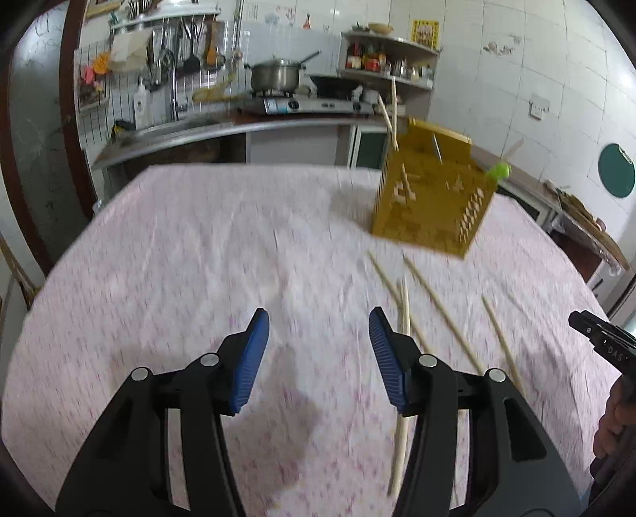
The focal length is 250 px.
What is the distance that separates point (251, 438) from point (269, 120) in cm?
104.3

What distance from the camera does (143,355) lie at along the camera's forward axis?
0.540 ft

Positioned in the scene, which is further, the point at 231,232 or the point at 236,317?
the point at 231,232

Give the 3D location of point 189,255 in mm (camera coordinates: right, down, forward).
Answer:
(-154, 2, 267)

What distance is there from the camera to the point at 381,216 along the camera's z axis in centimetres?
32.1

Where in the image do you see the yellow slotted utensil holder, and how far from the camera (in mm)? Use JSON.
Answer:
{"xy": [429, 198], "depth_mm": 288}

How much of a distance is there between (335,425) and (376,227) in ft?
0.833

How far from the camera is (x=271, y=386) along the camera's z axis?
0.170m

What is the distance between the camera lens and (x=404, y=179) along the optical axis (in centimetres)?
28.1

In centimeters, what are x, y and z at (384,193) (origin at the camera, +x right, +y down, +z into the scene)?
(8.6, -7.7, 30.0)

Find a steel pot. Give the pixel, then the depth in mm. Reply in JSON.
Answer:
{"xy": [274, 74], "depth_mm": 927}

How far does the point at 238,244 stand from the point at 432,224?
25.6 cm

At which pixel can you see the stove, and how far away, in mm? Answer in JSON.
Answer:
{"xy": [310, 104], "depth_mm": 1020}

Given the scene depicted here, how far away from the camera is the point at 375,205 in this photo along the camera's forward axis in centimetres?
38.6

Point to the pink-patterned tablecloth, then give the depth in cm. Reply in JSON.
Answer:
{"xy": [199, 258], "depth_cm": 26.6}

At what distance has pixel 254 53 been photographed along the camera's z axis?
1.064m

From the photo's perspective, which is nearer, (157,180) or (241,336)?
(241,336)

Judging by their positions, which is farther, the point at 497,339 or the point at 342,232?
the point at 342,232

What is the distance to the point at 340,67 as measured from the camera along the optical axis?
1472 millimetres

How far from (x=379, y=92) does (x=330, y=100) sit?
882 millimetres

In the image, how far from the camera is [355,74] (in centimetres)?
150.3
